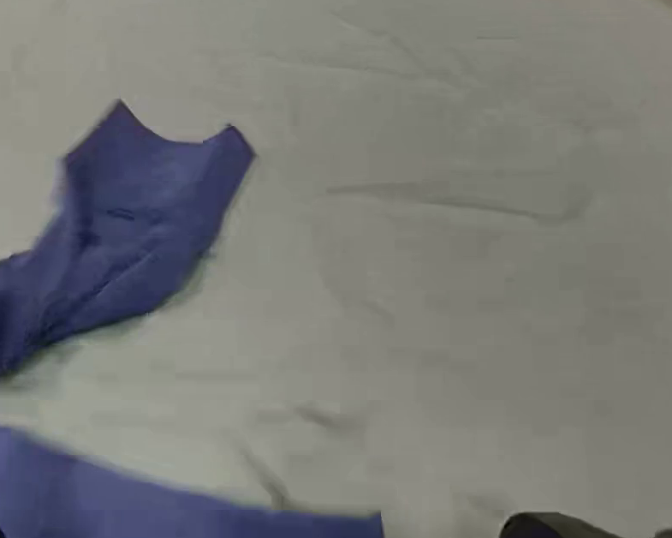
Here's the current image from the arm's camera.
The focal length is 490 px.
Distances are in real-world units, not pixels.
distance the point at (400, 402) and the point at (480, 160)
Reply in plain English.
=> Around 13.9 cm, point to point.
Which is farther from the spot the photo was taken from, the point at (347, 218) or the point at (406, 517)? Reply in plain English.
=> The point at (347, 218), by depth.
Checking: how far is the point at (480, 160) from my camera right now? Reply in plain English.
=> Estimated at 23.9 cm.
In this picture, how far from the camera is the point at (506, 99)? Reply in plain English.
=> Depth: 28.2 cm.
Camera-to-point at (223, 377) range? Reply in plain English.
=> The camera is 15.3 cm from the point at (223, 377).
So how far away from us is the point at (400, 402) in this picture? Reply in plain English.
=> 15.6 cm, roughly.
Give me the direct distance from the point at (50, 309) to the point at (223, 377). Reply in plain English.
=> Roughly 7.2 cm in a straight line.
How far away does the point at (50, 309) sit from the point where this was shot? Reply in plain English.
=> It's 15.7 cm away.
